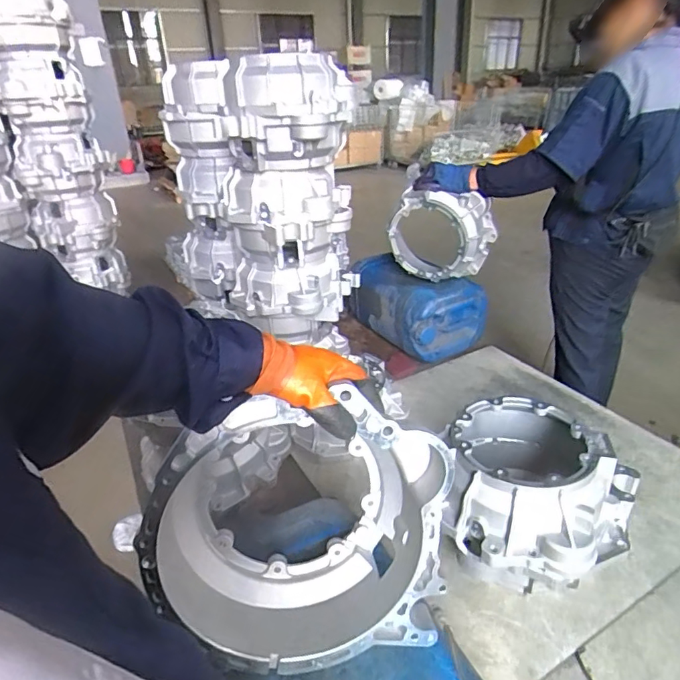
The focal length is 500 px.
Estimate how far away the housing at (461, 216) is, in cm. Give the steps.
Endpoints: (387, 234), (497, 234)
Real size ≈ 33.5 cm
Size in pixels = 497 - 387 = 110 px
Depth = focal length * real size / size in pixels = 500 * 33.5 / 110 = 152.3 cm
